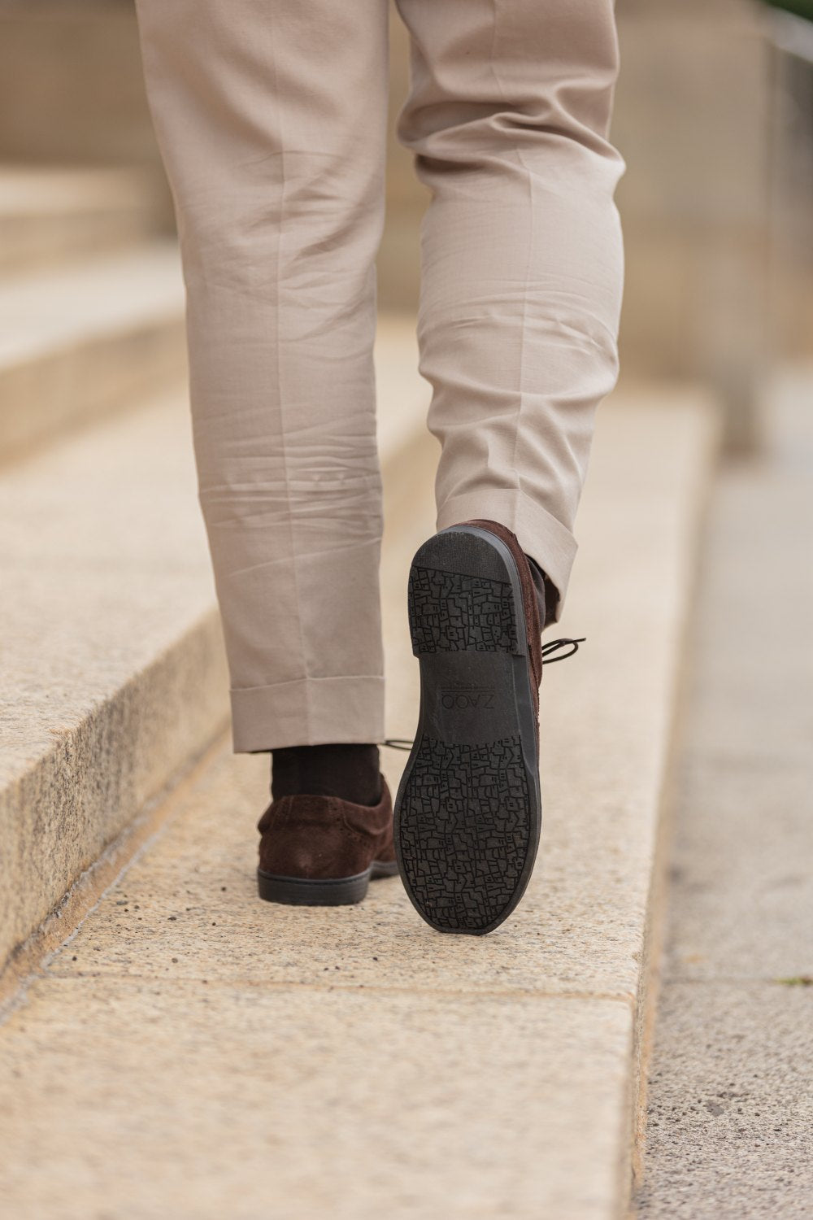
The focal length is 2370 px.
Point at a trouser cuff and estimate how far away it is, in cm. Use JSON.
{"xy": [309, 712], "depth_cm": 175.1}
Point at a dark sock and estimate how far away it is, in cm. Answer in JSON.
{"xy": [328, 773], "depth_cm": 178.1}
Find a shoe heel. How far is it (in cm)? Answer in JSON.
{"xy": [312, 890], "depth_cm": 180.2}
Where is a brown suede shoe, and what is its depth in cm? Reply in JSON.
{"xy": [471, 731], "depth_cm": 162.1}
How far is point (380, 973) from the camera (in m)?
1.670
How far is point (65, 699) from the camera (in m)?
1.846
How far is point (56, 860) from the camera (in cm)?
173.2
